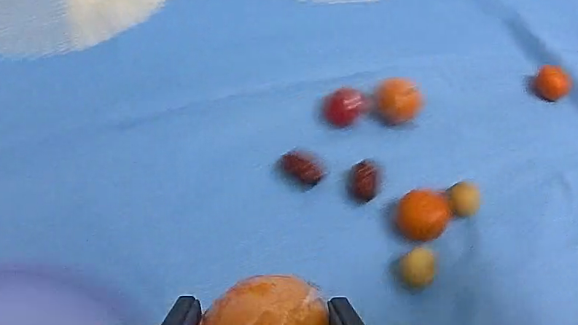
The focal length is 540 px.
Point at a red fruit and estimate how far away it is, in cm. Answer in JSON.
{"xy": [345, 104], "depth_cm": 42.6}
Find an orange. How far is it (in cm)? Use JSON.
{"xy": [421, 213], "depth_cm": 36.3}
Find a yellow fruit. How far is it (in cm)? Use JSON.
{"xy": [462, 196], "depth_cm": 38.2}
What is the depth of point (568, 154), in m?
0.443
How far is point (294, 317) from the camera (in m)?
0.130
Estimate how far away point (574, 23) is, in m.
0.583
